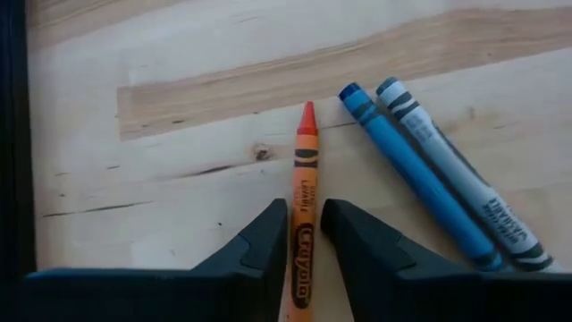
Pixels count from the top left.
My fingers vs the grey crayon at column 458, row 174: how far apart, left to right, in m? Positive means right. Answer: 0.037
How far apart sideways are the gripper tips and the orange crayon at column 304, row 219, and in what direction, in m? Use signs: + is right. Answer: -0.005
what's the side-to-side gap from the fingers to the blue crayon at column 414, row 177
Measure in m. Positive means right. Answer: 0.026
